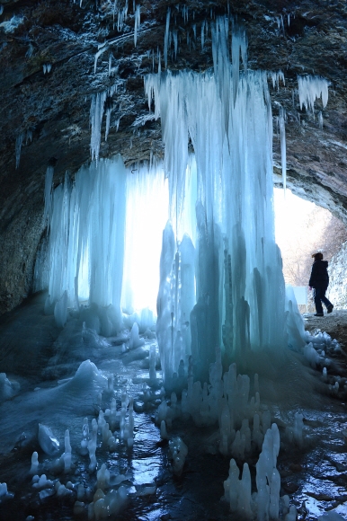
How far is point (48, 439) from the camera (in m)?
3.992
